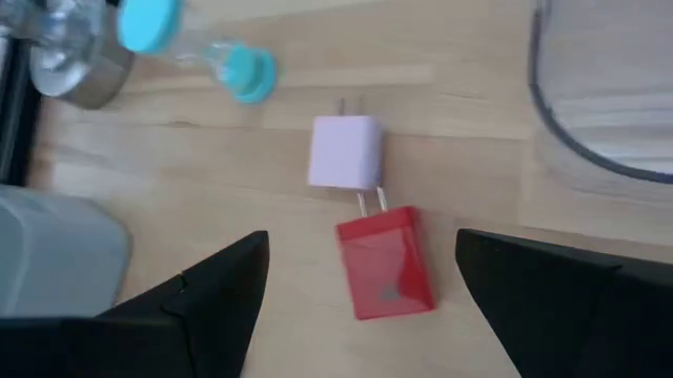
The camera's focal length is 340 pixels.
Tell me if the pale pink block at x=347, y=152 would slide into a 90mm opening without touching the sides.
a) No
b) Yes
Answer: b
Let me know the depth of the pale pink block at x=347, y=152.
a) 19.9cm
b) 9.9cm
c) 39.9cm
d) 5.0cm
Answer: a
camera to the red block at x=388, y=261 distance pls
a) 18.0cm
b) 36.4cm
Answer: a
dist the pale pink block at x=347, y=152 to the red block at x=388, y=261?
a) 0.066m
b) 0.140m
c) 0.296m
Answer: a
